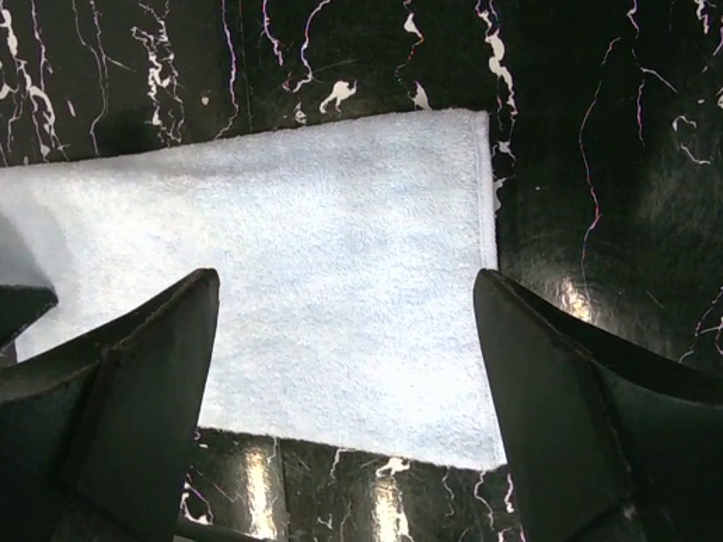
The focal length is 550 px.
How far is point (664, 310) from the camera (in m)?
0.24
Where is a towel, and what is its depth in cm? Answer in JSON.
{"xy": [348, 233], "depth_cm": 28.6}
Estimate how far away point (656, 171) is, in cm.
23.2
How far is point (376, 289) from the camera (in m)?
0.29
